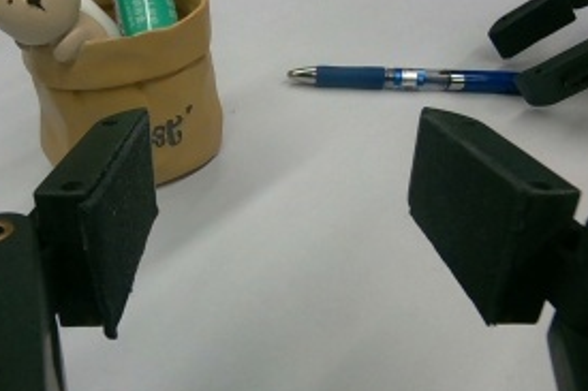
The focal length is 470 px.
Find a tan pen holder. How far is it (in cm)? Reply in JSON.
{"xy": [146, 71], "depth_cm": 17.3}
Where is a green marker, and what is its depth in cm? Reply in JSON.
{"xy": [157, 18], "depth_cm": 18.3}
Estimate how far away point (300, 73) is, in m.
0.265
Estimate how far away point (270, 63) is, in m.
0.289
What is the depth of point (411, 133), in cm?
23.6
